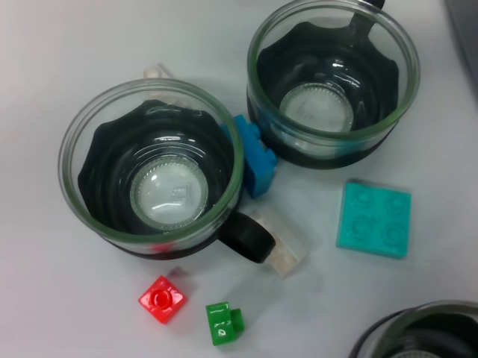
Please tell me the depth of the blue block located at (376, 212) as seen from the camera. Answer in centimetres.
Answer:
21.8 centimeters.
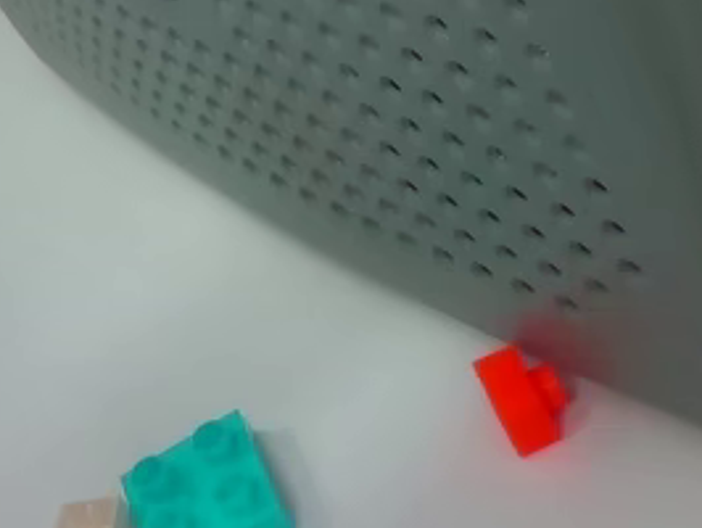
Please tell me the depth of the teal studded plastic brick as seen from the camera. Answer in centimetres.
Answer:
34.5 centimeters.
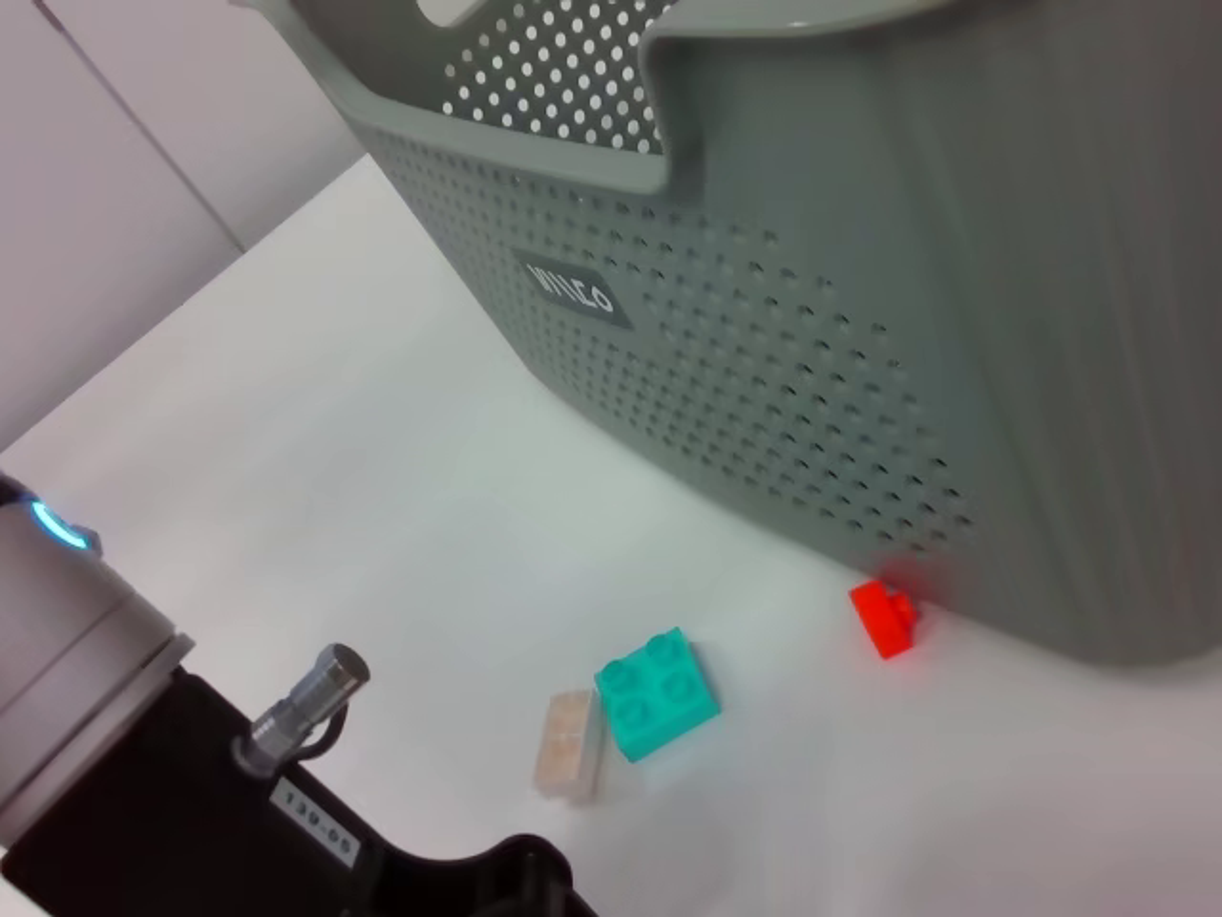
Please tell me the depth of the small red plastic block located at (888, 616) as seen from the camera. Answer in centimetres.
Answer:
32.4 centimeters.
